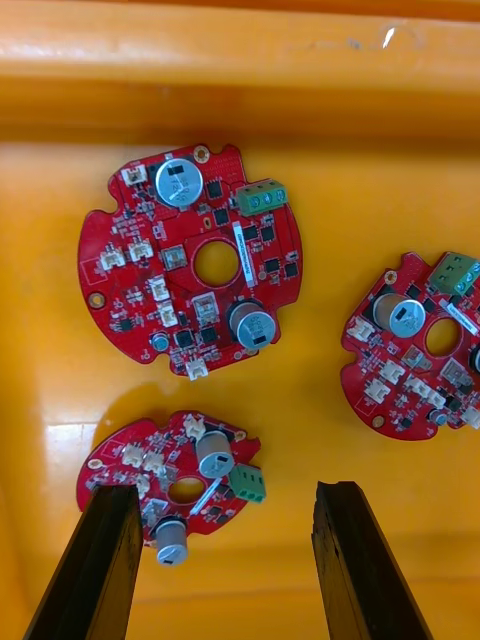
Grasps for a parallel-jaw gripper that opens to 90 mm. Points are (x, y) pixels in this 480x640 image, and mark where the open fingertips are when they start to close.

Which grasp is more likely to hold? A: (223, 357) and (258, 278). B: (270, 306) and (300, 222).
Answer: A

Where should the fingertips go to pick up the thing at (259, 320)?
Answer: [[214, 351], [281, 290]]

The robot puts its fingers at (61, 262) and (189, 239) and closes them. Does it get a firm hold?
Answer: Yes

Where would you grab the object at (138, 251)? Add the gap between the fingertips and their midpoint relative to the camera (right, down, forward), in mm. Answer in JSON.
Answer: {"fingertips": [[64, 264], [186, 240]], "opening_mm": 46, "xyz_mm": [-39, -22, 149]}

